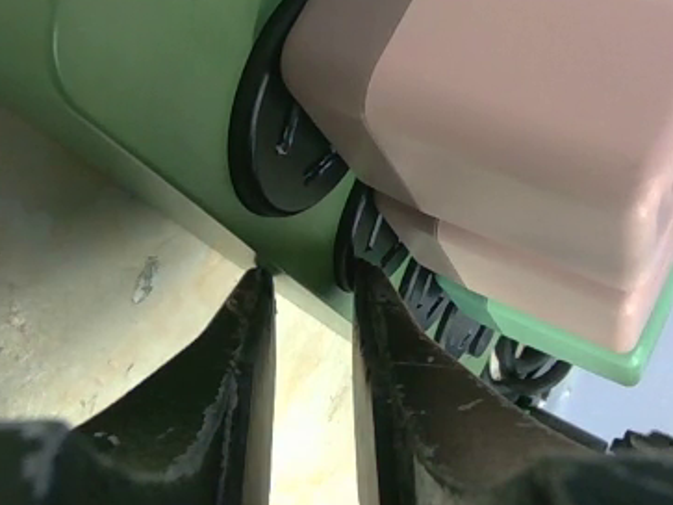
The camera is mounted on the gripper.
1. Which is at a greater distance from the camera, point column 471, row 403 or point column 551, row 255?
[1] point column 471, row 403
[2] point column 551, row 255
2
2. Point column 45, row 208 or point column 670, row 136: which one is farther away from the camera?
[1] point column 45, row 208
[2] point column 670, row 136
1
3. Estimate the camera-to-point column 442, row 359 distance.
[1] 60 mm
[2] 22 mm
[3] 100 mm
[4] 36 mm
3
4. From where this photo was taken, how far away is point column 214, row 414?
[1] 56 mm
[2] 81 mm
2
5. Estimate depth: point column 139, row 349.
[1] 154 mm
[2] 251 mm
1
